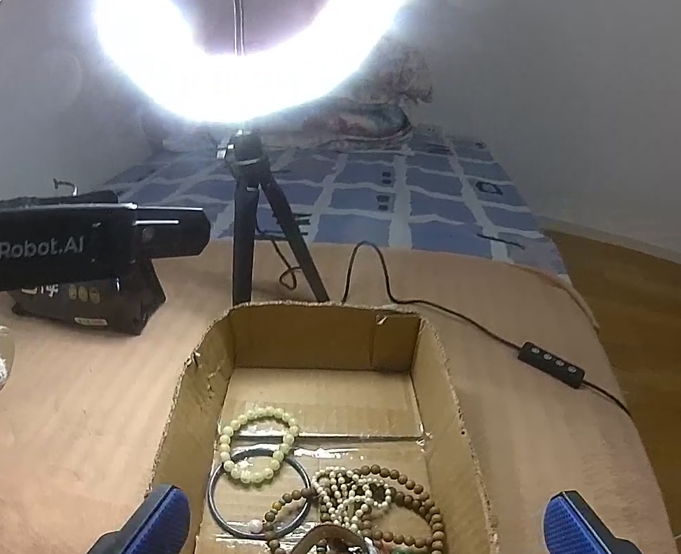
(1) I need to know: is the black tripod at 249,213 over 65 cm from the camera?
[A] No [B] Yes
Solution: [A] No
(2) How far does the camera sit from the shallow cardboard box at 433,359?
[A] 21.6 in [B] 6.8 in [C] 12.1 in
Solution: [C] 12.1 in
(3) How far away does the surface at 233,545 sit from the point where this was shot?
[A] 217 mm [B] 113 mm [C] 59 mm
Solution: [A] 217 mm
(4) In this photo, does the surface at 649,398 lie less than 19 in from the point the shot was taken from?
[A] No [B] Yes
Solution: [A] No
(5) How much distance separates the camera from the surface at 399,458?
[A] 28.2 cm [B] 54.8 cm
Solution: [A] 28.2 cm
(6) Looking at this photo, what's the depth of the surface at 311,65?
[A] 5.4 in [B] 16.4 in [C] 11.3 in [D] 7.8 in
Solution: [C] 11.3 in
